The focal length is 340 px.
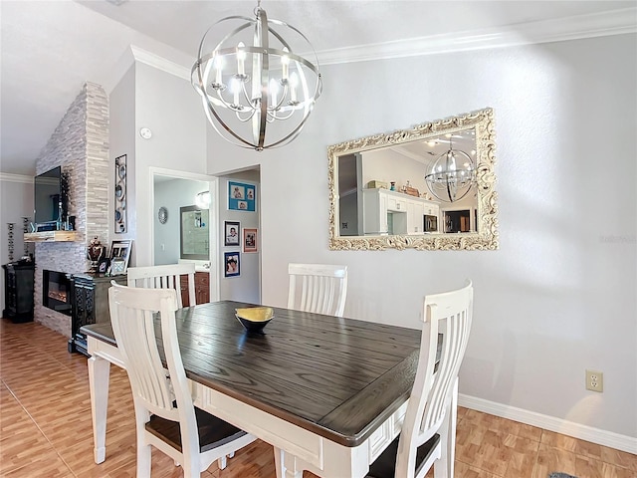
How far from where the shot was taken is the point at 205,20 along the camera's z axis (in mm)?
2865

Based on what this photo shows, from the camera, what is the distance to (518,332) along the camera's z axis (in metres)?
2.27

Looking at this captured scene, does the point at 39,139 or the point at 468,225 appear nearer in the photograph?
the point at 468,225

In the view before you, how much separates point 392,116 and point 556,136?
1156 mm

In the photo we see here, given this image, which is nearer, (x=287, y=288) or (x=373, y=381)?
(x=373, y=381)

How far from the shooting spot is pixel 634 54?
1913 mm

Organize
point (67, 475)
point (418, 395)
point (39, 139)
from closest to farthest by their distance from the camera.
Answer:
point (418, 395) → point (67, 475) → point (39, 139)

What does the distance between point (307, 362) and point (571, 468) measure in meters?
1.63

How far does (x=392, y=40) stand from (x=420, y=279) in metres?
1.89

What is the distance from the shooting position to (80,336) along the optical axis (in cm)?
369

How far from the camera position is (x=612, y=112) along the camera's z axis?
196 cm

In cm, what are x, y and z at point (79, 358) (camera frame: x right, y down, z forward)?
(-257, 128, 361)

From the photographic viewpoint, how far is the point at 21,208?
6.15 meters

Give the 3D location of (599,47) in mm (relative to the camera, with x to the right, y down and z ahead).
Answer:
(1675, -1141, 2002)

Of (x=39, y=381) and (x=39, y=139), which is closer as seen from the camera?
(x=39, y=381)

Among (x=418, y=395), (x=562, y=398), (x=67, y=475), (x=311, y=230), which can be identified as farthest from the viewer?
(x=311, y=230)

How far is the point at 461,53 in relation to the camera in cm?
243

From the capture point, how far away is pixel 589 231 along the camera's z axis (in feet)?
6.63

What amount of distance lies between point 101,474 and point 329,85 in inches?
127

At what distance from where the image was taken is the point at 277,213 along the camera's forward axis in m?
3.54

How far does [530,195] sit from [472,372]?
51.3 inches

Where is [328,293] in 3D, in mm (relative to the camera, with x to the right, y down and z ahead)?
(72, 374, 2320)

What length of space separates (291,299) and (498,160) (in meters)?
1.74
